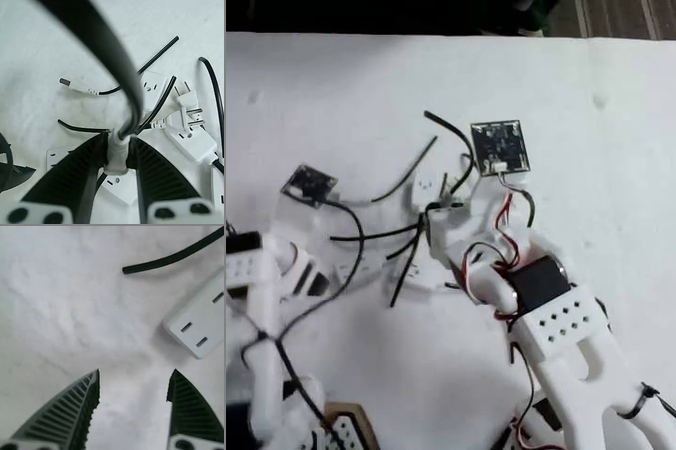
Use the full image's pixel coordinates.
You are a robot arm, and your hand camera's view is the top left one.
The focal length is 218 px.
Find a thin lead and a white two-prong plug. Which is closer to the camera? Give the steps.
Thin lead: at (73, 84), depth ≈ 28.3 cm
White two-prong plug: at (116, 159), depth ≈ 12.6 cm
Comparison: 12.6 < 28.3
Answer: white two-prong plug
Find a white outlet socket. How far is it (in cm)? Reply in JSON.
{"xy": [119, 184], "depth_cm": 22.3}
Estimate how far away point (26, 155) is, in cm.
28.6
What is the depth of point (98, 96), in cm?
28.9
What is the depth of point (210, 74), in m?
0.25
